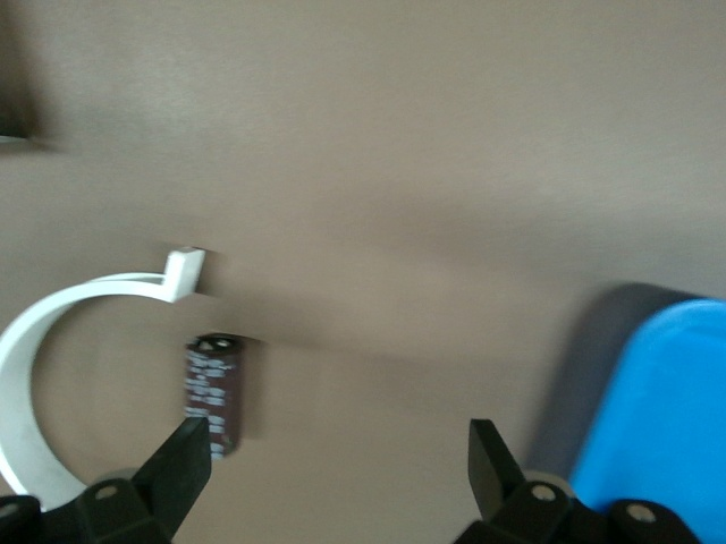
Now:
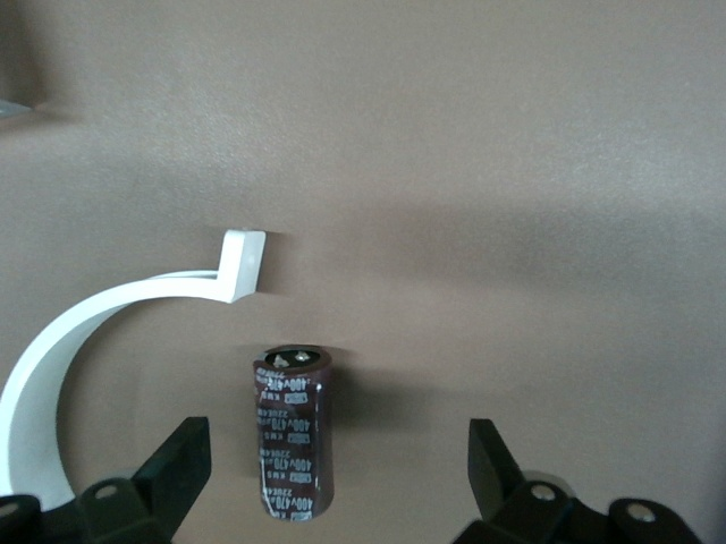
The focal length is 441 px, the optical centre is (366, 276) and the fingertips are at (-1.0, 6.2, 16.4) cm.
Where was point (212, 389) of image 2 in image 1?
[153, 360]
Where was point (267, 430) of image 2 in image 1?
[191, 393]
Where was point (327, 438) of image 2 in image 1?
[238, 402]
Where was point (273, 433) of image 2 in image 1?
[196, 396]
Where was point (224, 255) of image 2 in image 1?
[168, 268]
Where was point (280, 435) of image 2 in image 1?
[201, 398]
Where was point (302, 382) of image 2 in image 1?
[221, 362]
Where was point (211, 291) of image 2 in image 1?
[156, 293]
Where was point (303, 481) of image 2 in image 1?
[217, 431]
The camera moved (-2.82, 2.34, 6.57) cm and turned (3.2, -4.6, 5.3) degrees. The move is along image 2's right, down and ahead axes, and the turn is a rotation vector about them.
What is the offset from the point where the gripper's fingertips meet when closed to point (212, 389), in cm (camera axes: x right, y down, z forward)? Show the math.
Match in image 1: (153, 360)
Lens distortion: small
With the camera's turn undone = (153, 360) rotated by (-3.2, 4.6, -5.3) degrees = (202, 400)
Disparity in y = 400 - 389 = 11 px
Pixels from centre = 400 - 276 = 124 px
Depth = (focal length * move down - pixels from centre * move ahead) / disparity = (441 * 2.34 - 124 * 6.57) / 11 = (1031.94 - 814.68) / 11 = 217.26 / 11 = 19.8 cm
Right of the camera = (x - centre x) * depth / focal length = (212 - 366) * 19.8 / 441 = -6.9 cm
Down from the camera = (y - centre y) * depth / focal length = (389 - 276) * 19.8 / 441 = 5.1 cm
From the fingertips = (right, down, depth) - fingertips = (-6.9, 5.1, 19.8) - (-1.0, 6.2, 16.4) = (-5.9, -1.1, 3.4) cm
Between the fingers? no
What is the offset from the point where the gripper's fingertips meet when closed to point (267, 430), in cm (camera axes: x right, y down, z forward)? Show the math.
Match in image 1: (191, 393)
Lens distortion: small
With the camera's turn undone = (191, 393) rotated by (-3.2, 4.6, -5.3) degrees = (241, 430)
Disparity in x = 241 - 267 = -26 px
Pixels from centre = 241 - 366 = -125 px
Depth = (focal length * move right - pixels from centre * move ahead) / disparity = (441 * (-2.82) - (-125) * 6.57) / (-26) = (-1243.62 - (-821.25)) / (-26) = -422.37 / (-26) = 16.2 cm
Right of the camera = (x - centre x) * depth / focal length = (267 - 366) * 16.2 / 441 = -3.6 cm
Down from the camera = (y - centre y) * depth / focal length = (430 - 276) * 16.2 / 441 = 5.7 cm
From the fingertips = (right, down, depth) - fingertips = (-3.6, 5.7, 16.2) - (-1.0, 6.2, 16.4) = (-2.6, -0.5, -0.2) cm
Between the fingers? maybe
